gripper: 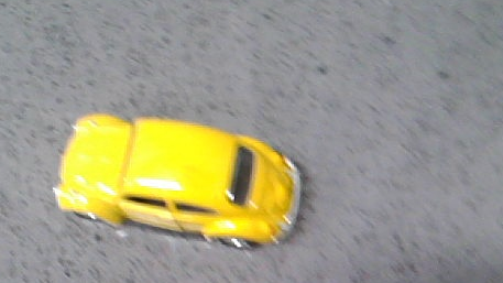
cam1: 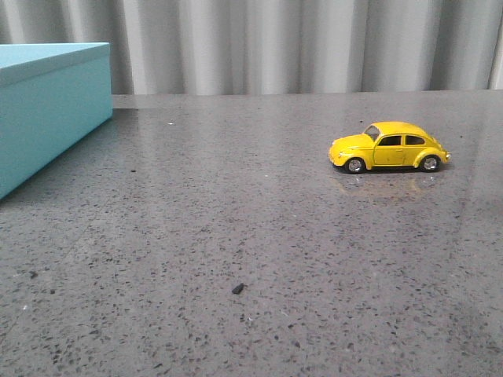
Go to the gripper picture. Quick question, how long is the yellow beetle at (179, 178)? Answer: 109 mm
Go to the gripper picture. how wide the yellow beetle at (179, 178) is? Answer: 48 mm
